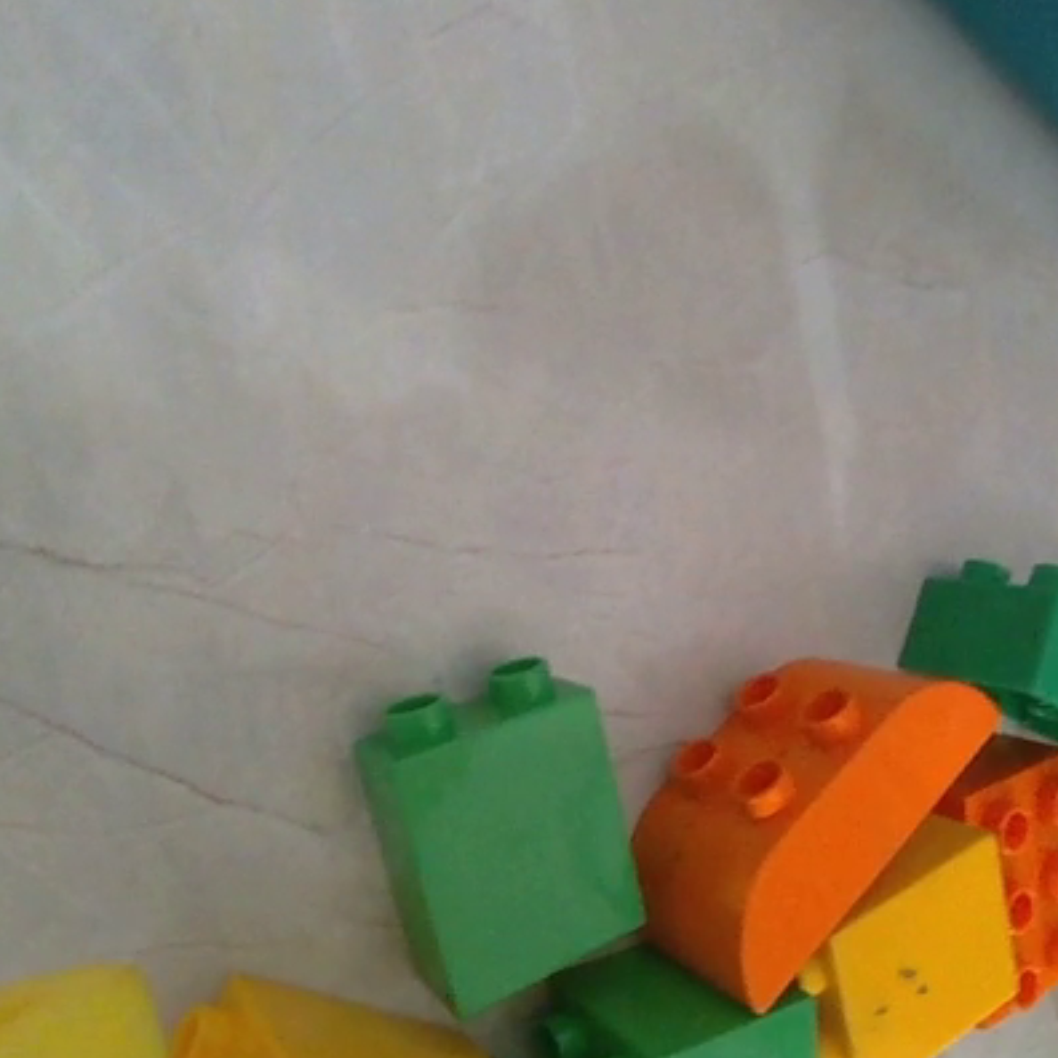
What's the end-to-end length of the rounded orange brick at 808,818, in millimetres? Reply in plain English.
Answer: A ruler laid along the rounded orange brick at 808,818 would read about 56 mm.
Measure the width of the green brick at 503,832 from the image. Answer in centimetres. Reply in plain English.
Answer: The estimated width of the green brick at 503,832 is 3.3 cm.
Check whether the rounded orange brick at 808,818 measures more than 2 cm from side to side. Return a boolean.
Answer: True
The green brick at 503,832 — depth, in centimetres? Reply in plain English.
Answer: The depth of the green brick at 503,832 is 14.3 cm.
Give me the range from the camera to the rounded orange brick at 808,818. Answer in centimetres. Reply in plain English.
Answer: From where the picture was taken, the rounded orange brick at 808,818 is about 15.2 cm away.
